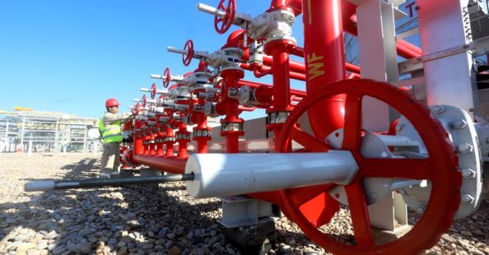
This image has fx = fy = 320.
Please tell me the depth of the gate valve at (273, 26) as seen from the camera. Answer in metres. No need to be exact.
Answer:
approx. 2.5 m
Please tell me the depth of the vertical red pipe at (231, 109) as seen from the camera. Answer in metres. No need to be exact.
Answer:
approx. 3.3 m
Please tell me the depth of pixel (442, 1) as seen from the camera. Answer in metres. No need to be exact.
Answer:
approx. 2.3 m
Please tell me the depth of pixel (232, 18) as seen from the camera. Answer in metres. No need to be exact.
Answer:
approx. 2.5 m
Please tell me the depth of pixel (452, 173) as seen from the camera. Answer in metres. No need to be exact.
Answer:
approx. 1.3 m
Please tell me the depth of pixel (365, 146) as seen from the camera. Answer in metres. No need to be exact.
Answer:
approx. 1.5 m
